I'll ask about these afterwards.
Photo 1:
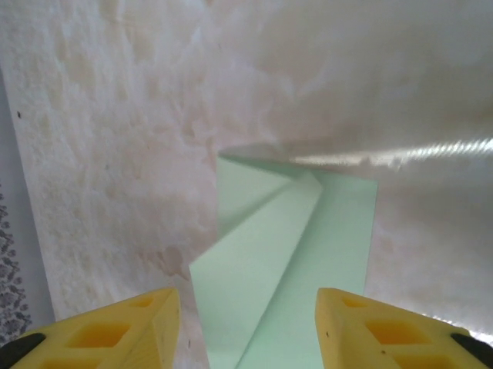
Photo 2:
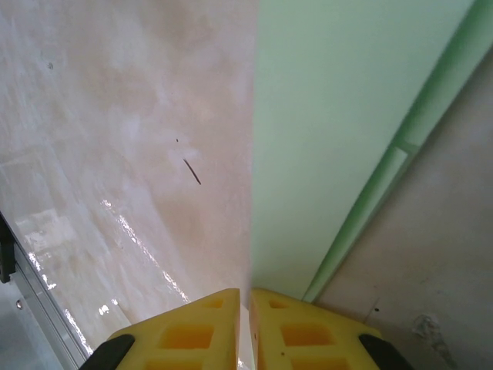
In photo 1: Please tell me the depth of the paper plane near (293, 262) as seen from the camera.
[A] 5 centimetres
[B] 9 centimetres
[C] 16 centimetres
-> C
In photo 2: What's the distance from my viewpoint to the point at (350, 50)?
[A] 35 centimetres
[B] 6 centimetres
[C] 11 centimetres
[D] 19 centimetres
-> B
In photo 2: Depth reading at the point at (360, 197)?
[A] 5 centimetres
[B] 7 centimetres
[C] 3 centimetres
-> B
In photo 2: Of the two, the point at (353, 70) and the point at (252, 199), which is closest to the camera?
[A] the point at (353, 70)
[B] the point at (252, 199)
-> A
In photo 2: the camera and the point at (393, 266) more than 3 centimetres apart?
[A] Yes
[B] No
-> A
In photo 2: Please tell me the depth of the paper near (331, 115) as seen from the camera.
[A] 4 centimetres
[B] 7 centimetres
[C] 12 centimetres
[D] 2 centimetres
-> B
